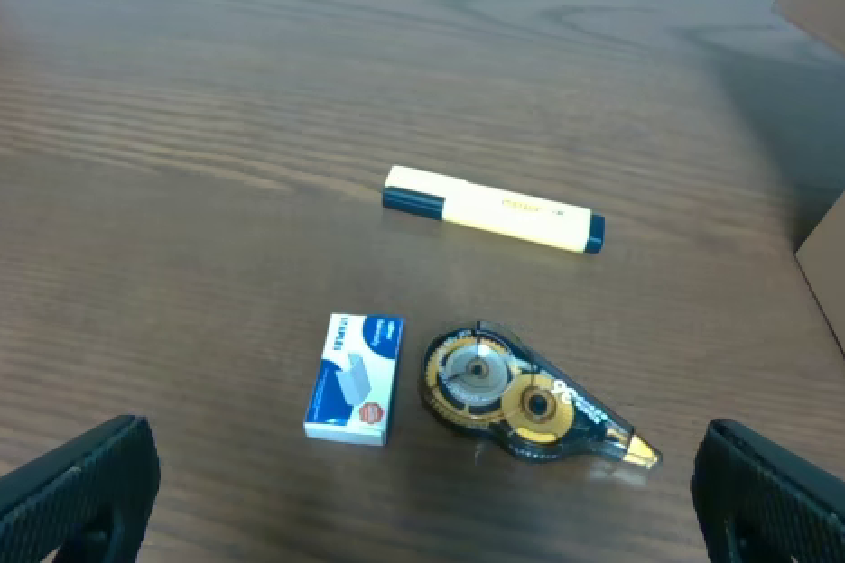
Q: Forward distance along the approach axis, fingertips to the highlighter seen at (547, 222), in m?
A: 0.205 meters
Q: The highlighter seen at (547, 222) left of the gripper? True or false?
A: false
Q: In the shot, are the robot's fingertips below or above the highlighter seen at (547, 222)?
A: below
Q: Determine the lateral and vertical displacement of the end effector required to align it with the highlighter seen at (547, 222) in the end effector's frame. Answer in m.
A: right by 0.065 meters and down by 0.051 meters
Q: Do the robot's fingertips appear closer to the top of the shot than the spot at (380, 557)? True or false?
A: true
